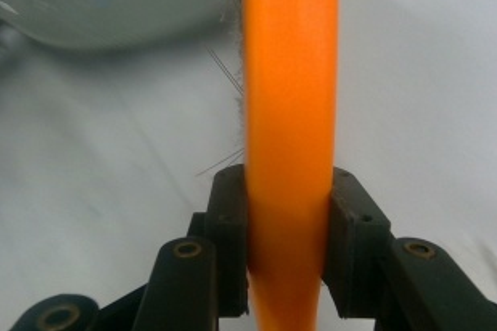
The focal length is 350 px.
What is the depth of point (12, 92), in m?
0.212
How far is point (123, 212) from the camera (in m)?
0.176
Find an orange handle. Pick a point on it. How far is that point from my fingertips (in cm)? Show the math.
Where the fingertips would meet: pixel (277, 195), depth ≈ 11.2 cm
Orange handle: pixel (290, 8), depth ≈ 7.9 cm
Forward = object depth - fingertip depth = 7.9 - 11.2 = -3.3 cm
Right of the fingertips ≈ 0.0 cm
Down from the fingertips ≈ -4.4 cm
Total distance = √(forward² + right² + down²) = √((-3.3)² + 0.0² + (-4.4)²) = 5.5 cm
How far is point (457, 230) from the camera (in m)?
0.142
